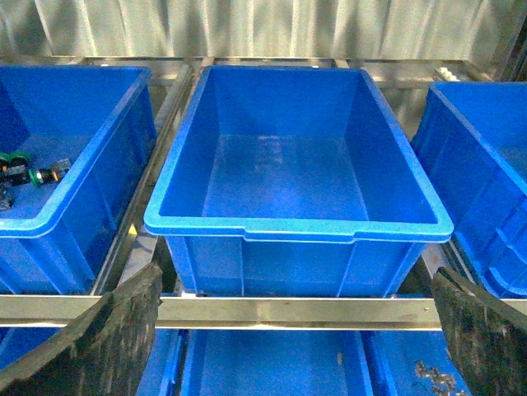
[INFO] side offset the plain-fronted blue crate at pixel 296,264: right: 3.5 cm
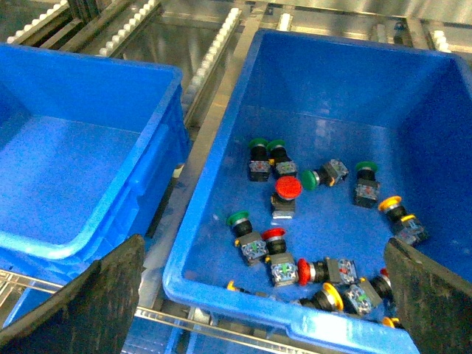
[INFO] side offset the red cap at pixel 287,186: right: 7.1 cm
